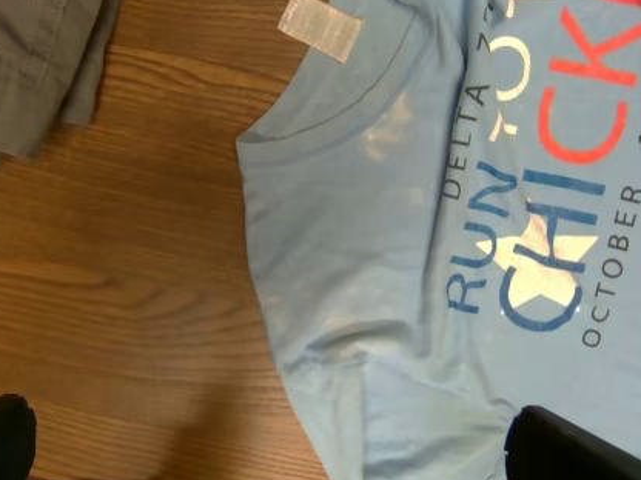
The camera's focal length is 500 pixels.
- Counting pixel columns from the left edge, does the light blue cotton T-shirt at <504, 174> come after the middle column?
- yes
- Would turning the camera to the left make the light blue cotton T-shirt at <504, 174> drift toward the edge of the frame?
- yes
